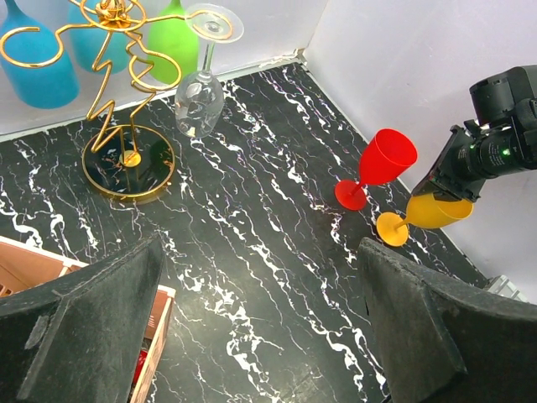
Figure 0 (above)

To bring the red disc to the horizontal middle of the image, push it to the left.
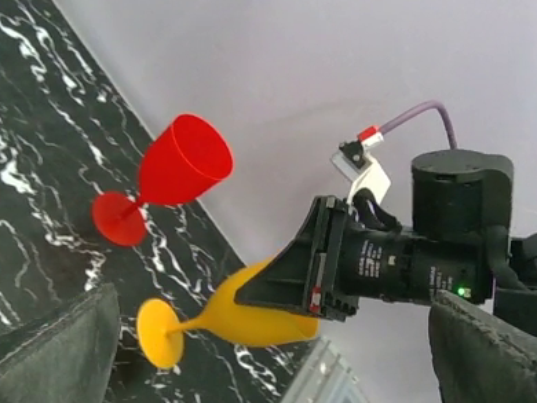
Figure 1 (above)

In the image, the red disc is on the left.
